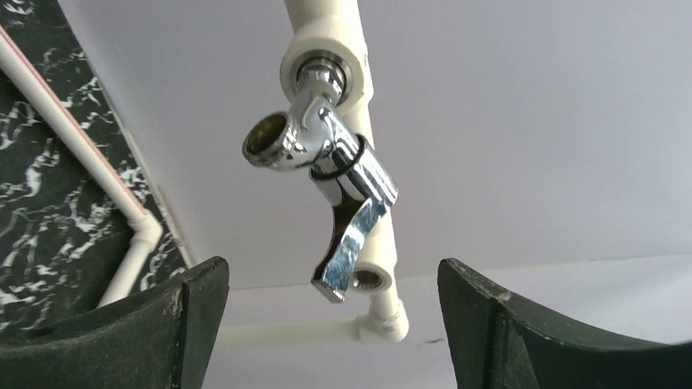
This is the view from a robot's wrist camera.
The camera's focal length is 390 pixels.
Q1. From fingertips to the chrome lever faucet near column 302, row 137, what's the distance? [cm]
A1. about 5.0 cm

